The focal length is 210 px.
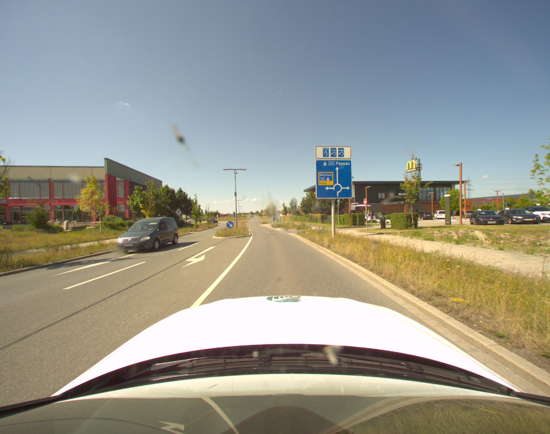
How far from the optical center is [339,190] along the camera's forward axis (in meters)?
14.0

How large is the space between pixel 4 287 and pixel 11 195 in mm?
5168

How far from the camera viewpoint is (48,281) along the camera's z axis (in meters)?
6.05

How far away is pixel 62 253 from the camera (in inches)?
374

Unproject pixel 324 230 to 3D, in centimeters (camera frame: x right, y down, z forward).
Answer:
(420, 113, 1737)

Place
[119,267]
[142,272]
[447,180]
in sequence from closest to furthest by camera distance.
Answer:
[142,272] < [119,267] < [447,180]

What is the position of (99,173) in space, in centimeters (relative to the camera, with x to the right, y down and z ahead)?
(-3349, -828, 4129)

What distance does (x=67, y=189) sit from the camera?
40474 mm

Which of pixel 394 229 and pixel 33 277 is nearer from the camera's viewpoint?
pixel 33 277

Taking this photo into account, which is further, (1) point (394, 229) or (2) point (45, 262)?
(1) point (394, 229)

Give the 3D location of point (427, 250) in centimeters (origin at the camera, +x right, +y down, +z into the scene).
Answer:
(590, 129, 793)

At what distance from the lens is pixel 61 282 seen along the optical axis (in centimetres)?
578

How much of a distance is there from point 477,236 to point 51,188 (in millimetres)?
61074

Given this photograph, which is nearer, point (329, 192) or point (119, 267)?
point (119, 267)

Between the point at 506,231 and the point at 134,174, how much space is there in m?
55.4

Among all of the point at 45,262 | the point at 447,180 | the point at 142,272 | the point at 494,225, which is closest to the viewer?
the point at 142,272

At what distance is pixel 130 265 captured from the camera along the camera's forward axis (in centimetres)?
778

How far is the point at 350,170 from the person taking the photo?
46.0 feet

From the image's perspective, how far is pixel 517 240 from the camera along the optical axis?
12.2m

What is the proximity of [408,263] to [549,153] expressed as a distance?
10306mm

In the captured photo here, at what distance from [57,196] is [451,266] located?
57.1 meters

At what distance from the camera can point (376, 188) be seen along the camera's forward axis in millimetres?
52666

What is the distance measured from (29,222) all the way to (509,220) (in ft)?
165
